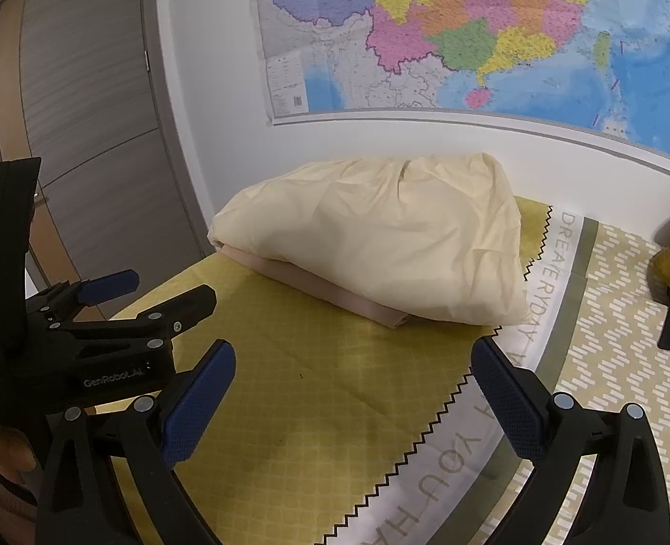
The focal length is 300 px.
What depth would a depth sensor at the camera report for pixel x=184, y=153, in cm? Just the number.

109.1

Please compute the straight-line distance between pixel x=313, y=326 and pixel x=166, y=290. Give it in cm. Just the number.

19.4

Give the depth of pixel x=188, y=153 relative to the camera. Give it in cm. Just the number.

109.3

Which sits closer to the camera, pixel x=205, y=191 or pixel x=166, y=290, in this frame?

pixel x=166, y=290

